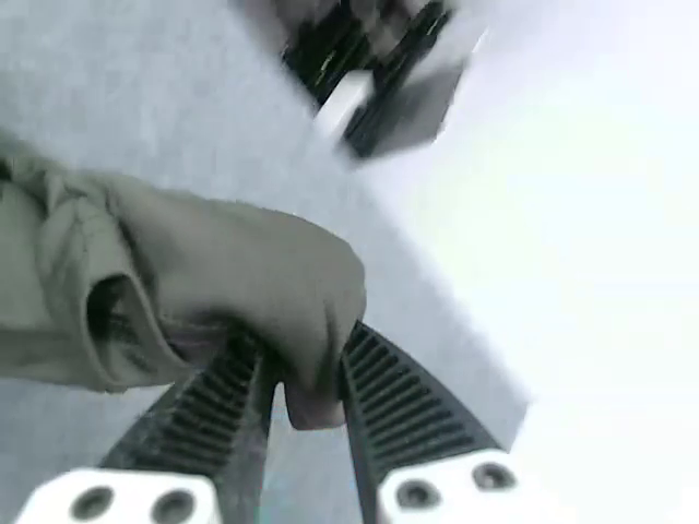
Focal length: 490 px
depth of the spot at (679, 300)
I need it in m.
approximately 0.557 metres
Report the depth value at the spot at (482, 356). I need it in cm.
approximately 54.1 centimetres
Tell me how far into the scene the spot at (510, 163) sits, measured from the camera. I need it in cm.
approximately 90.5 centimetres
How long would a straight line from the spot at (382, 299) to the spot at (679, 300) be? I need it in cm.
approximately 36.5 centimetres
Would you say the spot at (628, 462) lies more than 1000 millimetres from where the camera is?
no
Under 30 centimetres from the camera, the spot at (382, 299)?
no
